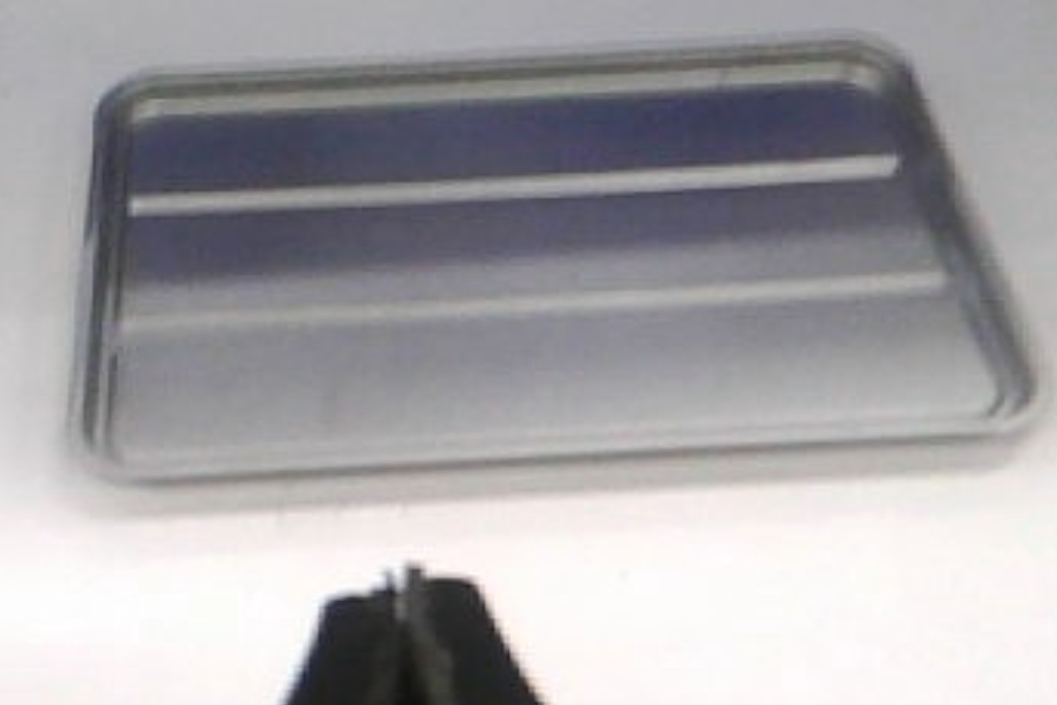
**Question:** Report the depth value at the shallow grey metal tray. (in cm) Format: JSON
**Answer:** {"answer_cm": 40.8}

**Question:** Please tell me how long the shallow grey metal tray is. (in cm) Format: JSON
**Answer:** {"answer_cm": 23.5}

